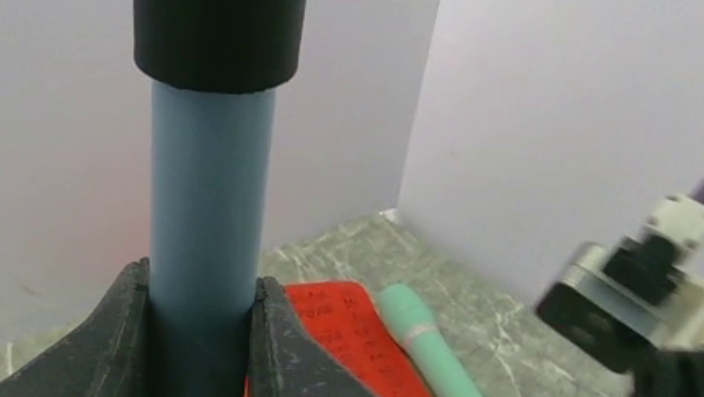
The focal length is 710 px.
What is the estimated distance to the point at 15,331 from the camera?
0.59 metres

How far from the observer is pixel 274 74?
0.10 m

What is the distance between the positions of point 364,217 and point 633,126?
0.32 meters

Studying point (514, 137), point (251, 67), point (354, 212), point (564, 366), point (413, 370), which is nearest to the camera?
point (251, 67)

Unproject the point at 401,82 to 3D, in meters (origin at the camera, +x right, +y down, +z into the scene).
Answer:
(0.054, -0.133, 0.827)

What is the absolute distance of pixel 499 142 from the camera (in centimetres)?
80.3

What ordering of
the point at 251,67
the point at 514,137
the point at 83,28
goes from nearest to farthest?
the point at 251,67 → the point at 83,28 → the point at 514,137

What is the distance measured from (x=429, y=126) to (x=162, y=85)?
2.546 feet

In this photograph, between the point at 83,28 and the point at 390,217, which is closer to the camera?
the point at 83,28

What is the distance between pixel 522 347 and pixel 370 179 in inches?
10.50

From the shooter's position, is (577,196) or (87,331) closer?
(87,331)

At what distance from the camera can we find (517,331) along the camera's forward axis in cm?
74.7

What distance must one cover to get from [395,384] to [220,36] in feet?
1.88

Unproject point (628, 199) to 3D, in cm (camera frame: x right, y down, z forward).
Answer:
(25.9, 0.1, 71.8)

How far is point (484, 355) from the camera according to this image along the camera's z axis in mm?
699

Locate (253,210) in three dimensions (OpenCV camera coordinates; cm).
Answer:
(-1.6, 0.2, 11.5)

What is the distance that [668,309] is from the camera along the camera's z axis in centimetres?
25.9

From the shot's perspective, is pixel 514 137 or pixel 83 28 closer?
pixel 83 28

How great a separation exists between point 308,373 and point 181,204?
0.118 ft

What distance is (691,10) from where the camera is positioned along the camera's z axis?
0.64 m

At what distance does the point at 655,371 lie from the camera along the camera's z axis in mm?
198

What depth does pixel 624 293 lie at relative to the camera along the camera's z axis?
0.26 meters

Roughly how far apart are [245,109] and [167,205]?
0.02 metres
